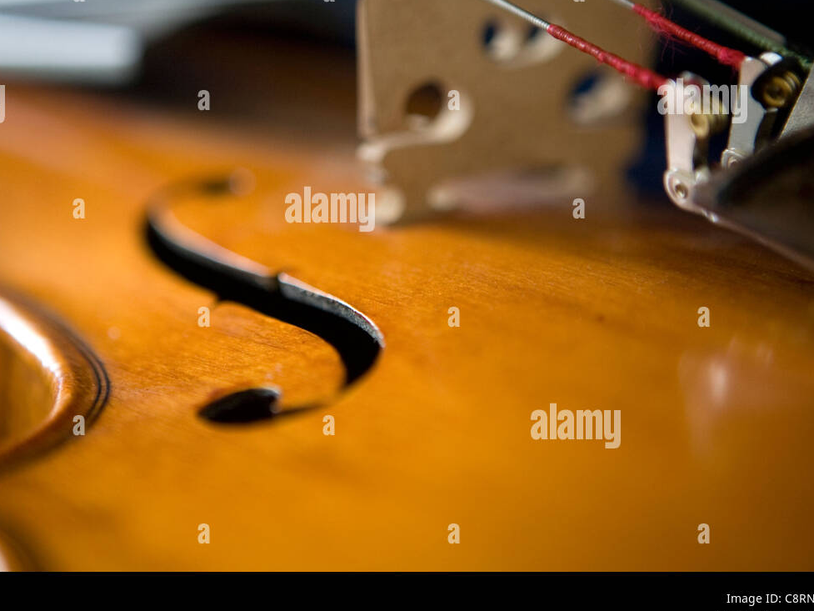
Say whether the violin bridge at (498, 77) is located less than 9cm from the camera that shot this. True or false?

False

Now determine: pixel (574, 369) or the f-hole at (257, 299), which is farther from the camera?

That would be the f-hole at (257, 299).

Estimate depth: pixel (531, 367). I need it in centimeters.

Depth: 12.6cm.

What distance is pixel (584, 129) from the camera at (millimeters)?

Approximately 182mm.

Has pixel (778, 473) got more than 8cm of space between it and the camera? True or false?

True

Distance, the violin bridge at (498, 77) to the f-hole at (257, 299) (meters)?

Around 0.044m, point to point.

